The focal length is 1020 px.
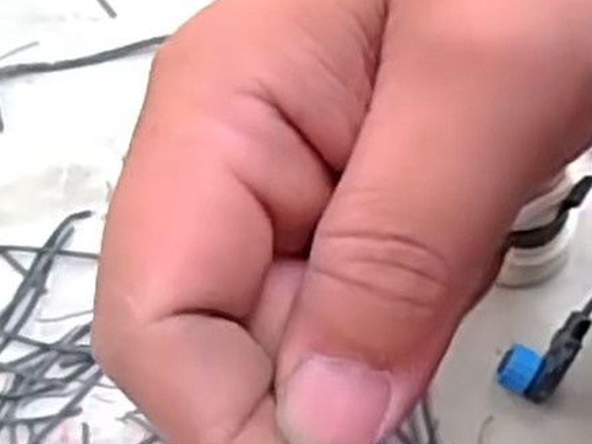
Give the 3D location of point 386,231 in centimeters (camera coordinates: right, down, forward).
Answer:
(1.2, 0.1, 14.0)

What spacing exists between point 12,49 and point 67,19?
0.05 m

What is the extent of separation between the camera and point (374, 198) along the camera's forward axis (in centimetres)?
14.1

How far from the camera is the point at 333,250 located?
0.14 metres

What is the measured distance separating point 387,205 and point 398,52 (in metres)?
0.02

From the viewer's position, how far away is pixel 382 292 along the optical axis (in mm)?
141

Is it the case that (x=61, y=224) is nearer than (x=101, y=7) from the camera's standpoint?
Yes

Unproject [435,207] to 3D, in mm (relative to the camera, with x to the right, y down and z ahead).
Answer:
(19, -2, 140)

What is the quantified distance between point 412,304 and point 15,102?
0.71 meters

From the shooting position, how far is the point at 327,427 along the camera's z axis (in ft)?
0.48

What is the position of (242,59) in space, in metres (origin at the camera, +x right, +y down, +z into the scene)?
(-0.008, -0.023, 0.146)

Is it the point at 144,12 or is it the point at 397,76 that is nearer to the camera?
the point at 397,76

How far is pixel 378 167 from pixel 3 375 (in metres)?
0.62

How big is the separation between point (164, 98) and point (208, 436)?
49 millimetres

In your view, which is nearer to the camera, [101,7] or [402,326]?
[402,326]

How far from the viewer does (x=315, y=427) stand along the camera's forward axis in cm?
14.7

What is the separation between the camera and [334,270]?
143mm

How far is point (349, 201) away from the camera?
0.14 meters

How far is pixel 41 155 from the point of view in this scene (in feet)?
2.57

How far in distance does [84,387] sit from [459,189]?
2.004ft

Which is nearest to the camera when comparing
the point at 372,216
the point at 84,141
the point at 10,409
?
the point at 372,216

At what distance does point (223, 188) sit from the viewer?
0.14 metres

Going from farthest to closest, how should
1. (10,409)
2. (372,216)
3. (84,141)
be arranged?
(84,141) → (10,409) → (372,216)
